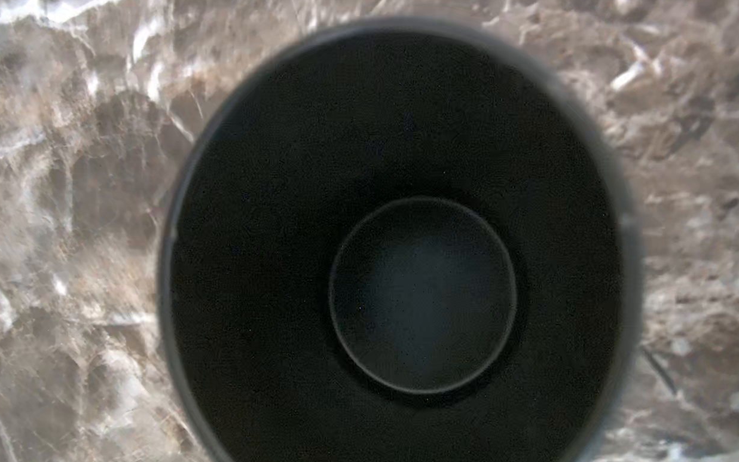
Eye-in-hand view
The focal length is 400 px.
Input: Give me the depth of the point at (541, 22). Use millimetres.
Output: approx. 167 millimetres
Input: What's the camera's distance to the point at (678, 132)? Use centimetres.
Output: approx. 15.0 centimetres
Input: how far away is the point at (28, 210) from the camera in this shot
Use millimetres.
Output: approx. 214 millimetres
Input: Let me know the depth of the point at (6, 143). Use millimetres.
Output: approx. 226 millimetres
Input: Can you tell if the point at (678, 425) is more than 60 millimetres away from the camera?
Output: yes
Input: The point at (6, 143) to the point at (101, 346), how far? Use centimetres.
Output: approx. 13.8 centimetres
